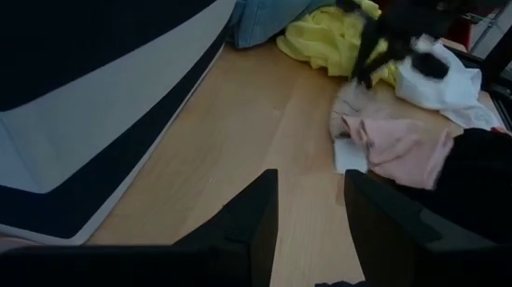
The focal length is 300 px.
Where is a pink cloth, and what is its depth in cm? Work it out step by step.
Pixel: (408, 153)
Endpoints: (350, 135), (443, 163)
Size in the image = √((443 − 350)² + (163 − 135)²) = 97 px
Physical size ≈ 10.7 cm
Depth = focal length × physical size / size in the image = 300 × 10.7 / 97 = 33.1 cm
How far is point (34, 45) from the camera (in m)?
0.111
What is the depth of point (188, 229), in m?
0.266
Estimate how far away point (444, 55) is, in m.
0.600
